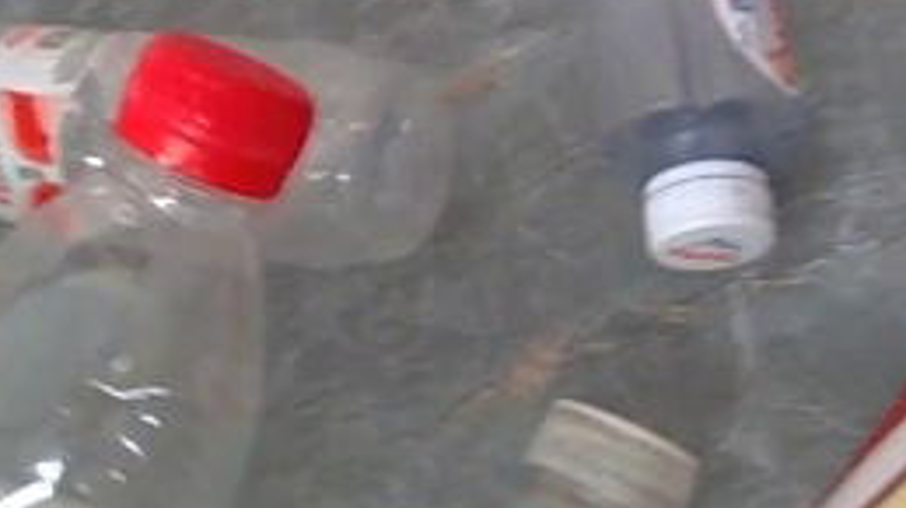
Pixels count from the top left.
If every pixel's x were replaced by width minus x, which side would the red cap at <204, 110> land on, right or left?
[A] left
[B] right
[B] right

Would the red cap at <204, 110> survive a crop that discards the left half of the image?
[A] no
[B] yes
[A] no

